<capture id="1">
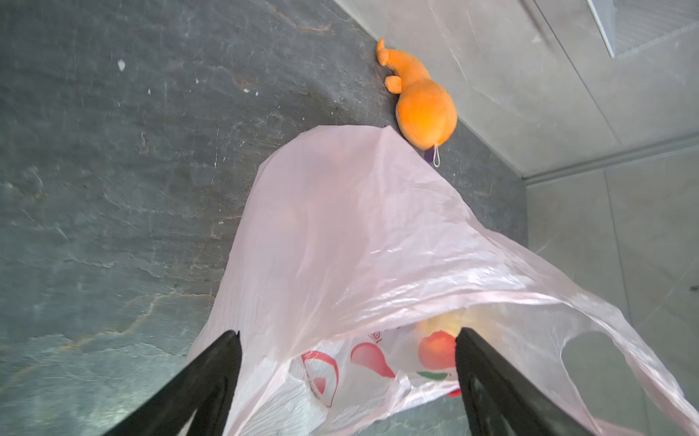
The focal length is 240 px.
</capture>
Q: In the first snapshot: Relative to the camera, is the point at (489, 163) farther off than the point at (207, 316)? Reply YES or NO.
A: YES
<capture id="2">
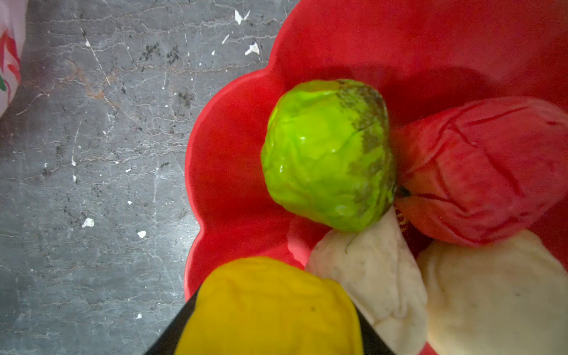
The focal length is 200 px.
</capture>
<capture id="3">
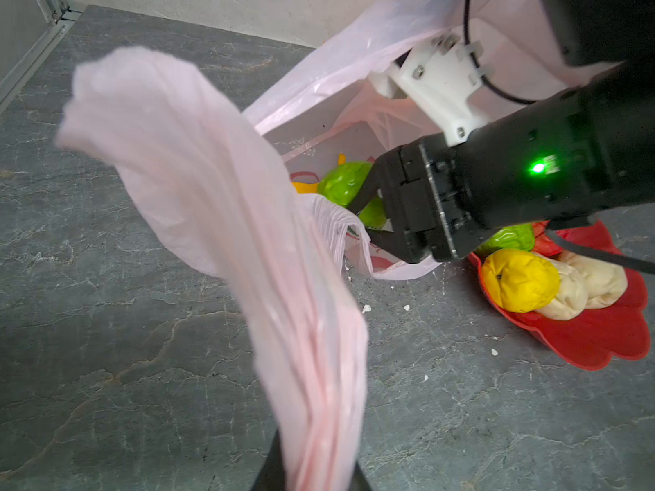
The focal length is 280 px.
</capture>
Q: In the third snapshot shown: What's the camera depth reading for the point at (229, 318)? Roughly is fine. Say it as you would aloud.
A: Twenty-nine centimetres
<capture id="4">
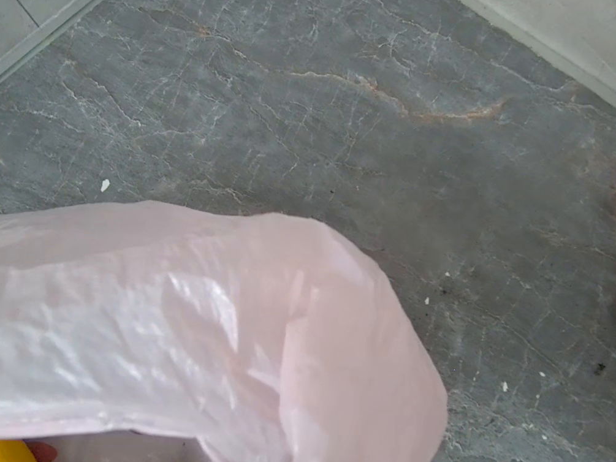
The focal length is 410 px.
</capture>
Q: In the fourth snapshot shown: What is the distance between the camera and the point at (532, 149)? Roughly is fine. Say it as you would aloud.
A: Thirty-two centimetres
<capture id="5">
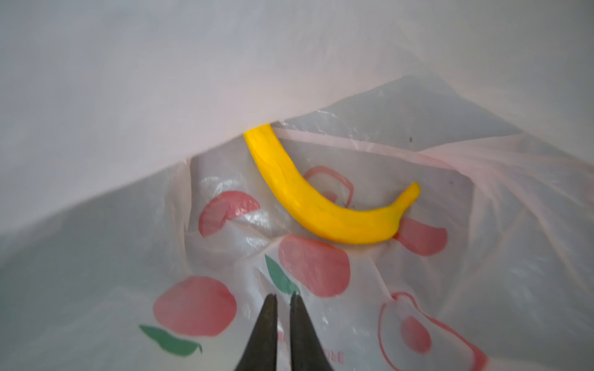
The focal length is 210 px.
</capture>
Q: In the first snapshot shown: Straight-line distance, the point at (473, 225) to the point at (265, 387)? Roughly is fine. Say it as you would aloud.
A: Eighteen centimetres
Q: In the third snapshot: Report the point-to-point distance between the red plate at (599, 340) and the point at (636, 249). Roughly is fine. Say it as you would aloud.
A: Twenty-seven centimetres
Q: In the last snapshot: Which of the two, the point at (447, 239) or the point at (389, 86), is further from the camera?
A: The point at (389, 86)
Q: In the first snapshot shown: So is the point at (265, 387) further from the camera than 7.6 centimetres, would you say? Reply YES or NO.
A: YES
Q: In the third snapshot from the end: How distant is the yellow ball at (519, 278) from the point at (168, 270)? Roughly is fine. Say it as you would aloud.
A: Thirty-eight centimetres
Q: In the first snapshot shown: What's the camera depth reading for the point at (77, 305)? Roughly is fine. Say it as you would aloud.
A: Twenty-two centimetres
